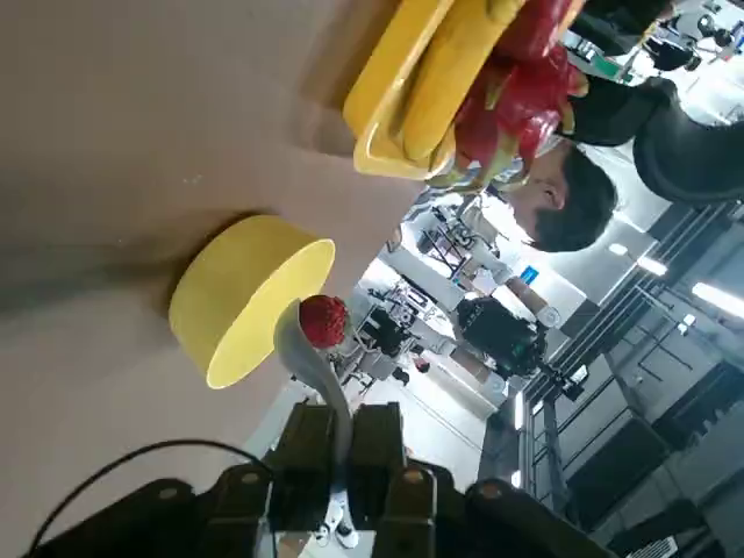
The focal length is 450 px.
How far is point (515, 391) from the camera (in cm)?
711.8
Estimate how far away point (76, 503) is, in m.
0.344
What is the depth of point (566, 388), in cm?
211.7
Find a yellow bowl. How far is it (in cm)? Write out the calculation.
Position in the image: (264, 264)
Edges: (192, 358), (294, 226)
Apparent span = √((294 − 192)² + (358 − 226)²) = 167 px
Physical span ≈ 9.5 cm
Distance from the camera = focal length × physical span / apparent span = 450 × 9.5 / 167 = 25.6 cm
